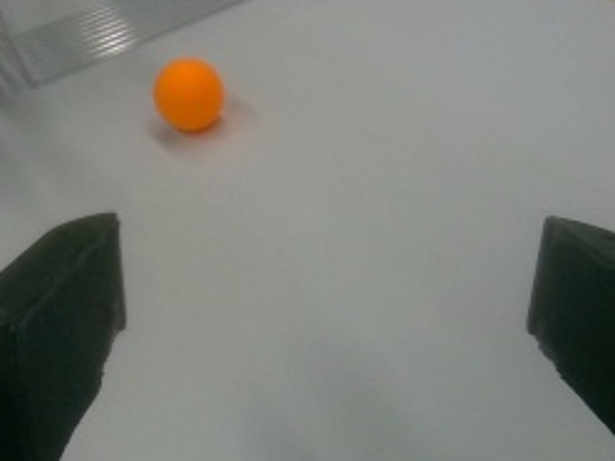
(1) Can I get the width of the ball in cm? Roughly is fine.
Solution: around 4 cm
